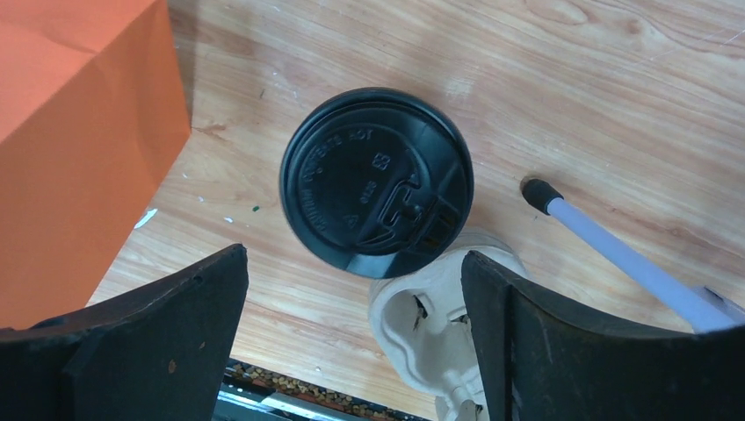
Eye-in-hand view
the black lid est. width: 8.4 centimeters.
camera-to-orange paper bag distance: 16.9 centimeters.
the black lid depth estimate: 16.4 centimeters.
